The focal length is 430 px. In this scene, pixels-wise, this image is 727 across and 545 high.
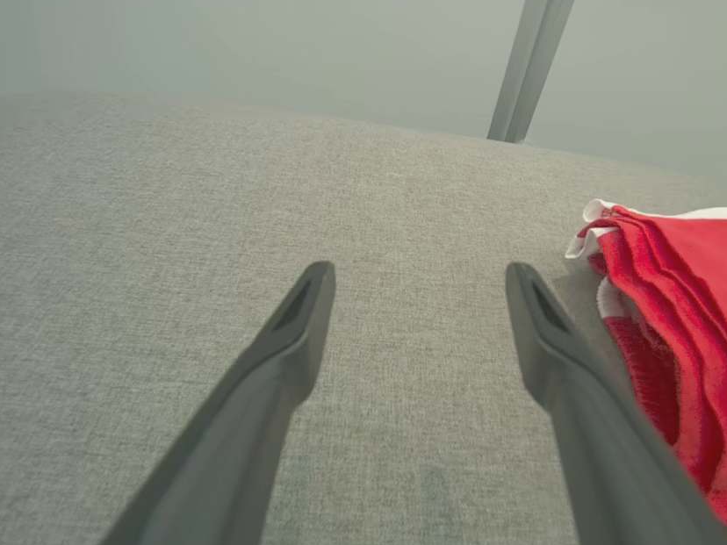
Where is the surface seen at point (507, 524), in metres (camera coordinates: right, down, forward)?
(0.046, 0.081, 0.136)

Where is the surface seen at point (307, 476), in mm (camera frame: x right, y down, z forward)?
(-17, 65, 142)

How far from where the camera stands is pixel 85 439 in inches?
5.68

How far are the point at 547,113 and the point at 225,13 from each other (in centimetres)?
47.3

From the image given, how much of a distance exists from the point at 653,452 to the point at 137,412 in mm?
150

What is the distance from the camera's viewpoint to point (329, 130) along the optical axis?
333 mm

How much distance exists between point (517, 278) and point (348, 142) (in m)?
0.242

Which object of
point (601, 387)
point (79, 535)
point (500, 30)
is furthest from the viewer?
point (500, 30)

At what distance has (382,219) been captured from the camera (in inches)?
9.44

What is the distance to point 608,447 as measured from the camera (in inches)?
2.50

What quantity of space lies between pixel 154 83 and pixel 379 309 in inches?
23.27

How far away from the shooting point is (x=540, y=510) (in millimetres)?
139

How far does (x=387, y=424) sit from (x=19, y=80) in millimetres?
744

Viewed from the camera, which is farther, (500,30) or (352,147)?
(500,30)

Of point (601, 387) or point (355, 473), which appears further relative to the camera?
point (355, 473)

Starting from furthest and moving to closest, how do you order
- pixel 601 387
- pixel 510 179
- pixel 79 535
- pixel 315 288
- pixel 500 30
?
pixel 500 30
pixel 510 179
pixel 79 535
pixel 315 288
pixel 601 387

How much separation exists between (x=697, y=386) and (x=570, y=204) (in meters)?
0.171

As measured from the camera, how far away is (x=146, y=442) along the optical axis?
5.71 inches

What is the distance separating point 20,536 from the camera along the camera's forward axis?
125mm

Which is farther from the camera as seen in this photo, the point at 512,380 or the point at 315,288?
the point at 512,380

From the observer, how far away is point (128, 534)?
0.057 m

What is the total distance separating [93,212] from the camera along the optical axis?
22.4 cm

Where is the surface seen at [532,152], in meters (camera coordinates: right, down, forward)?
(0.144, -0.103, 0.351)
